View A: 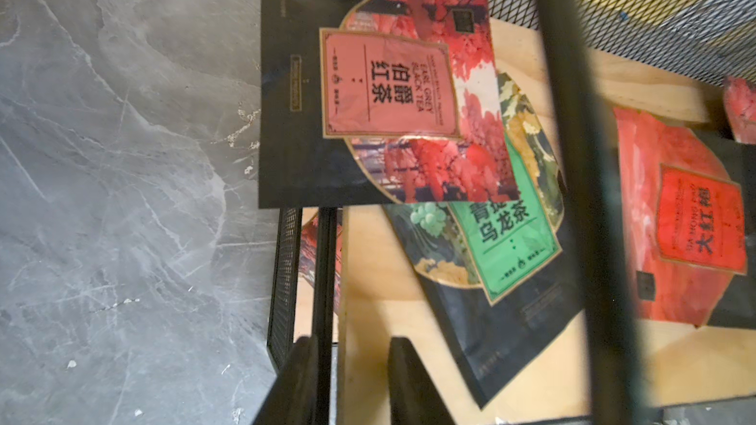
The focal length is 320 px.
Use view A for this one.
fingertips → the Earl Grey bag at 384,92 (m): 0.077
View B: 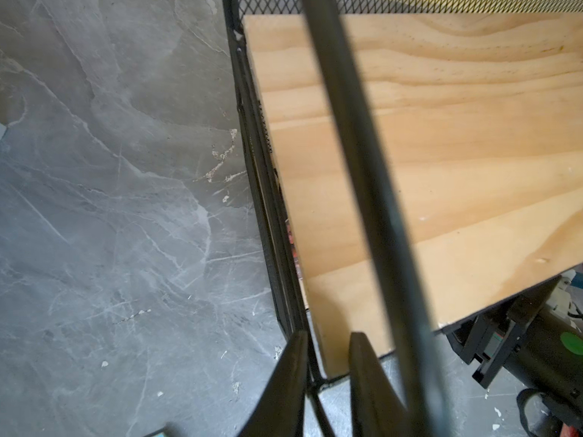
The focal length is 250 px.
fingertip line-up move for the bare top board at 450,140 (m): 0.064 right; 0.057 up
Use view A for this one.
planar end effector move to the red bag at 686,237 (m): 0.136 right; 0.009 up
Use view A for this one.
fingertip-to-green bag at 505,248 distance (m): 0.061
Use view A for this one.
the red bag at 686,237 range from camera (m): 0.130
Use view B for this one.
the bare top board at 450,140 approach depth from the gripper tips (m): 0.065
